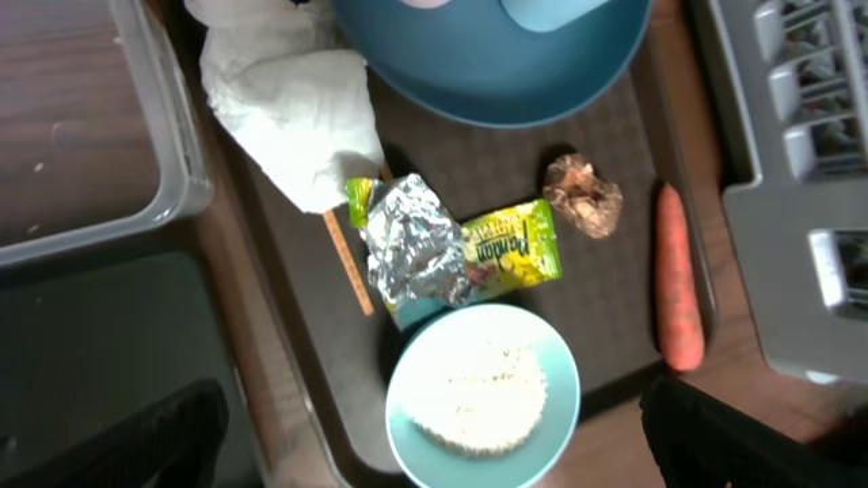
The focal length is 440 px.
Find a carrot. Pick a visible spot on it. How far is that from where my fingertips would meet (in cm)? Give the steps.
Where the fingertips would meet: at (432, 400), depth ≈ 9.5 cm
Carrot: at (680, 323), depth ≈ 31.3 cm
Forward = object depth - fingertip depth = 31.3 - 9.5 = 21.8 cm
Right of the fingertips ≈ 17.4 cm
Down from the fingertips ≈ 2.2 cm
Total distance = sqrt(forward^2 + right^2 + down^2) = sqrt(21.8^2 + 17.4^2 + 2.2^2) = 28.0 cm
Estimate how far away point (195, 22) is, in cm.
25.4
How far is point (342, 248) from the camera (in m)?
0.28
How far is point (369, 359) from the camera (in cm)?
28.9
